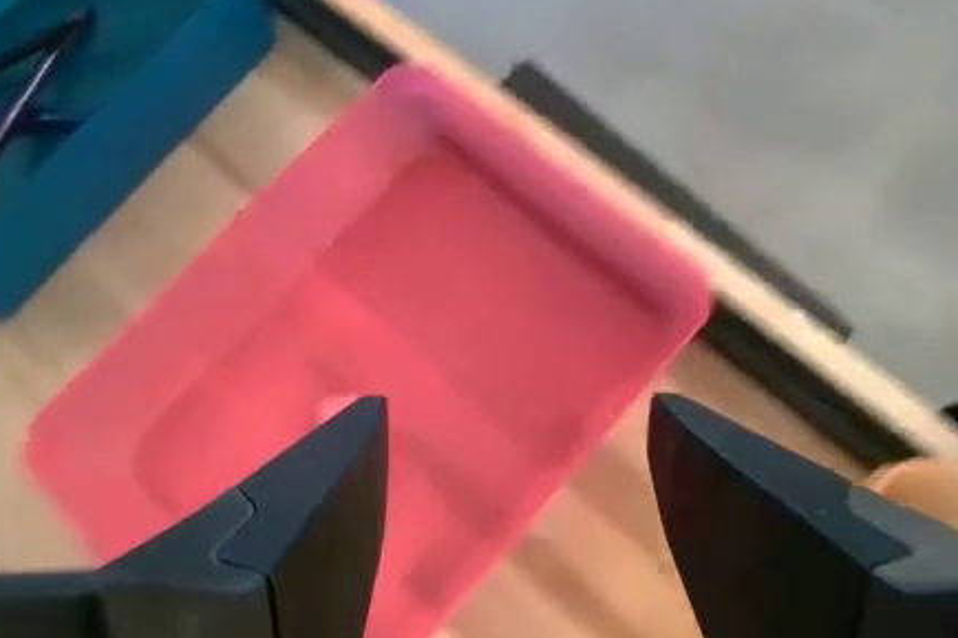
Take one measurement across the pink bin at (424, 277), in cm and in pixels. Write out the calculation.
True size ~ 19.6 cm
Edges: (211, 245), (526, 525)
Apparent size = sqrt((526 - 211)**2 + (525 - 245)**2) = 421 px
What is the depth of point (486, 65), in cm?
141.8
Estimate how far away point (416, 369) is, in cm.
36.5
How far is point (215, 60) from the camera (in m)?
0.395
